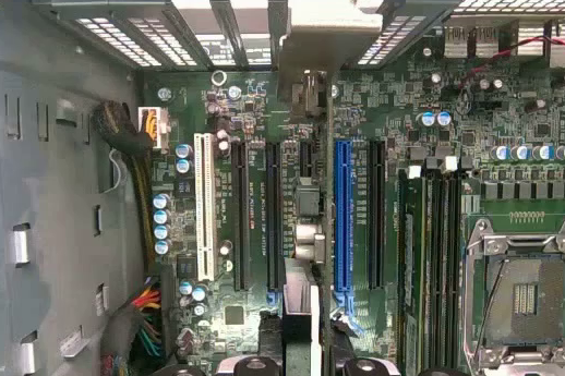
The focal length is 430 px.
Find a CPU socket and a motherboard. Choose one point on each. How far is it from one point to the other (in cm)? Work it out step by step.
CPU socket: pixel (527, 314), depth ≈ 28.0 cm
Motherboard: pixel (473, 183), depth ≈ 27.5 cm
Gap in the image plane ≈ 9.4 cm
Depth gap = 28.0 - 27.5 = 0.5 cm
Distance = sqrt(gap in the image plane^2 + depth gap^2) = sqrt(9.4^2 + 0.5^2) = 9.4 cm
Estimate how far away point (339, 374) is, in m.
0.114
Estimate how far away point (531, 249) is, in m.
0.277
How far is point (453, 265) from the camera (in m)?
0.274
